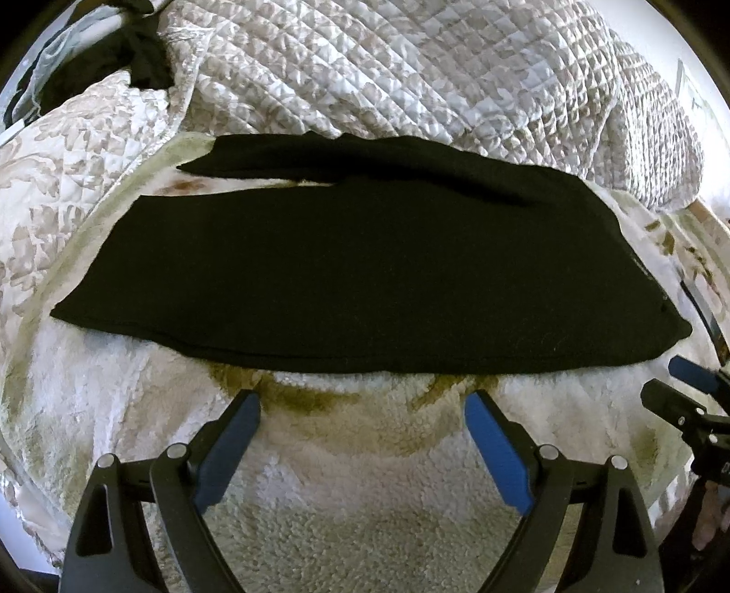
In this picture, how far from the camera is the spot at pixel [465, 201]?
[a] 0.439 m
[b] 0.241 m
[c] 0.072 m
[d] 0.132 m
b

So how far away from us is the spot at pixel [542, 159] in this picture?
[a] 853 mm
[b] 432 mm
b

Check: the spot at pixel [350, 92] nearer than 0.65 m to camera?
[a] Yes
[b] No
a

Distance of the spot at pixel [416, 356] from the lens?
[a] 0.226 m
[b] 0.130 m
b

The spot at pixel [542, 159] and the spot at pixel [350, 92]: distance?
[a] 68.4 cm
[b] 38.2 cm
b

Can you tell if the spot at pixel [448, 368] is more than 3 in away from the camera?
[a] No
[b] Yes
b

